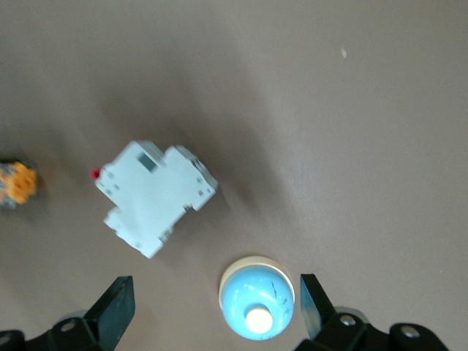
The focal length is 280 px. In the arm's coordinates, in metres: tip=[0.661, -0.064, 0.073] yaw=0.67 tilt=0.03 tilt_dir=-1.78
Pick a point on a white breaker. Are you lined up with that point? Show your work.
White breaker: pixel (153, 186)
Going straight down, the gripper lands at: (224, 234)
Gap right in the image: about -0.046 m
Gap up in the image: about 0.048 m
Image right, in the arm's axes = (cos(yaw), sin(yaw)) = (cos(0.67), sin(0.67)) = (0.784, 0.621)
Image up, in the arm's axes = (-sin(yaw), cos(yaw)) = (-0.621, 0.784)
Move = gap right * image right + gap up * image up = -0.046 * (0.784, 0.621) + 0.048 * (-0.621, 0.784) = (-0.066, 0.009) m
Goal = tip + move = (0.661, -0.064) + (-0.066, 0.009) = (0.595, -0.055) m
Distance to move = sqrt((-0.066)^2 + 0.009^2) = 0.067 m
Lined up (within 0.02 m)? 0.067 >= 0.02, so no
